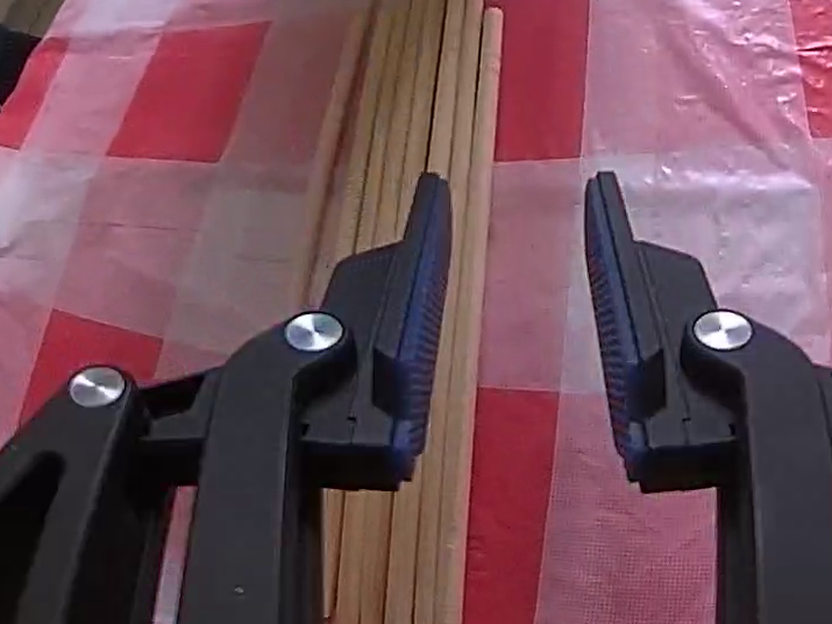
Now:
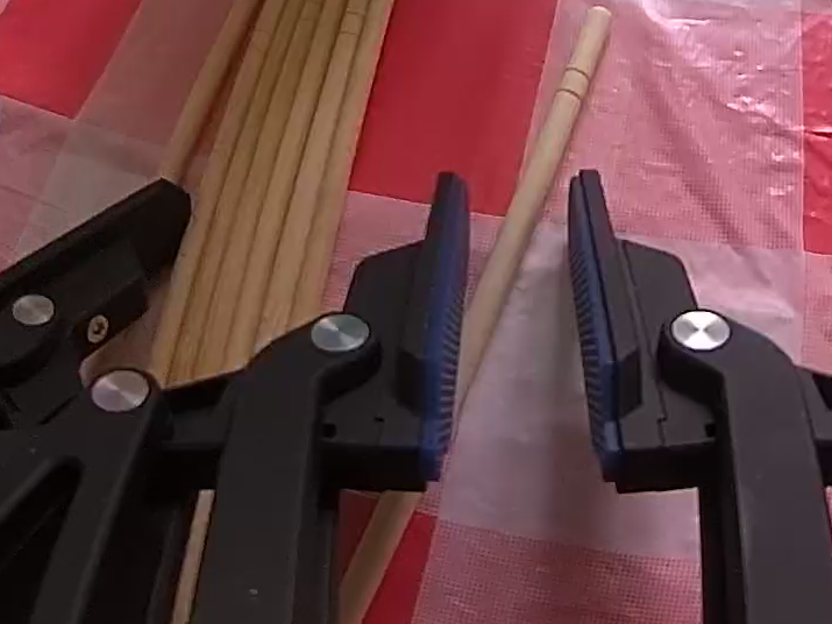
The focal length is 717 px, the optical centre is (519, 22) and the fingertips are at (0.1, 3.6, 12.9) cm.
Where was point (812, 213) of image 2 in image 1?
[814, 109]
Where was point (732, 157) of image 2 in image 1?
[743, 80]
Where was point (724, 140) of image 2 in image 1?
[735, 69]
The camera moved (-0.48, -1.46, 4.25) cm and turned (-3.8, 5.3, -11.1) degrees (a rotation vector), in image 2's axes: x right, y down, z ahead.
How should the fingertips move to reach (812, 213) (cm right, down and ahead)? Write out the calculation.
In image 1: (814, 109)
Lens distortion: significant, but it mostly cancels in the depth
Corrected for the turn = (814, 109) rotated by (3.8, -5.3, 11.1) degrees = (721, 106)
Disparity in y = 106 − 213 = -107 px
Pixels from centre = 106 − 22 = 84 px
Depth = (focal length × move down − pixels from centre × move ahead) / disparity = (717 × (-1.46) − 84 × 4.25) / (-107) = (-1046.82 − 357) / (-107) = -1403.82 / (-107) = 13.1 cm
Right of the camera ≈ 5.9 cm
Down from the camera ≈ 3.8 cm
Offset = (right, down, depth) − fingertips = (5.9, 3.8, 13.1) − (0.1, 3.6, 12.9) = (5.8, 0.2, 0.2) cm
Between the fingers? no
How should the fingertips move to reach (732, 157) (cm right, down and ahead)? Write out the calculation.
In image 1: (743, 80)
Lens distortion: small
Corrected for the turn = (743, 80) rotated by (3.8, -5.3, 11.1) degrees = (661, 66)
Disparity in y = 66 − 157 = -91 px
Pixels from centre = 66 − 22 = 44 px
Depth = (focal length × move down − pixels from centre × move ahead) / disparity = (717 × (-1.46) − 44 × 4.25) / (-91) = (-1046.82 − 187) / (-91) = -1233.82 / (-91) = 13.6 cm
Right of the camera ≈ 4.2 cm
Down from the camera ≈ 2.7 cm
Offset = (right, down, depth) − fingertips = (4.2, 2.7, 13.6) − (0.1, 3.6, 12.9) = (4.1, -0.9, 0.7) cm
Between the fingers? maybe
